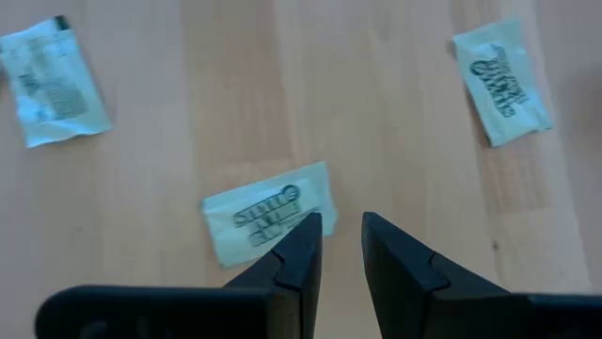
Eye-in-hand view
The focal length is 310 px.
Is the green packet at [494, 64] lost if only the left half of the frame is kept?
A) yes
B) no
A

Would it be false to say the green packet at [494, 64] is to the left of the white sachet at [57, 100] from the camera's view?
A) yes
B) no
A

